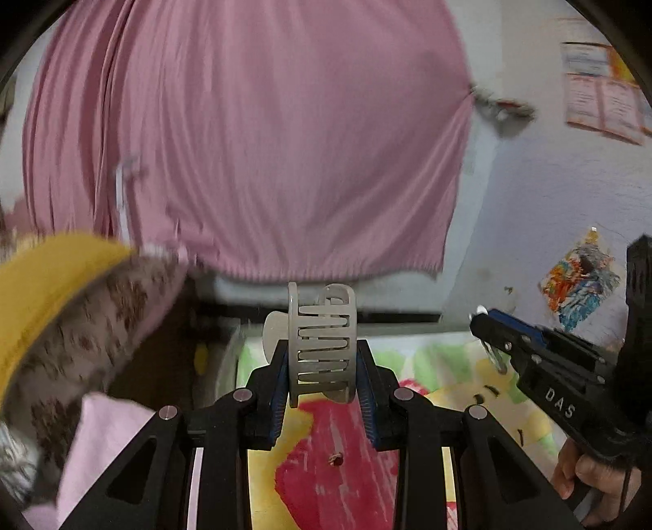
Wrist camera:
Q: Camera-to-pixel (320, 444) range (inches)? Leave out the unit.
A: 6.9
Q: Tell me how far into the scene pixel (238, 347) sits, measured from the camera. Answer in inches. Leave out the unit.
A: 9.0
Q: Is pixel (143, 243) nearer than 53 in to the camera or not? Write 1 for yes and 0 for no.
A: 1
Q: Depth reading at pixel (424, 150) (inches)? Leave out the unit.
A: 35.2
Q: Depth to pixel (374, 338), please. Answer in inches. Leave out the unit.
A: 10.9
